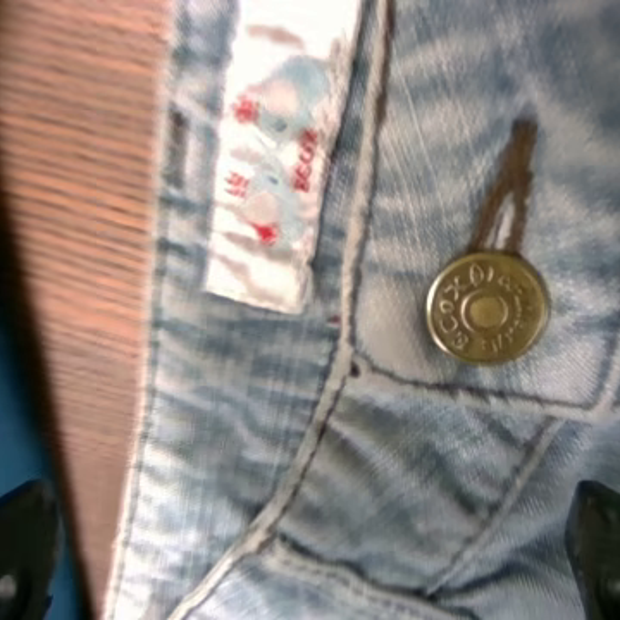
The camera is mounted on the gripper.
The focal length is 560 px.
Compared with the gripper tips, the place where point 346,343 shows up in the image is higher.
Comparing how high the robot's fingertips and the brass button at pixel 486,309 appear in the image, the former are lower.
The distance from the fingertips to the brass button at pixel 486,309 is 46 millimeters.
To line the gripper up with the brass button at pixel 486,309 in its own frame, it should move 31 millimeters to the right and 29 millimeters up.
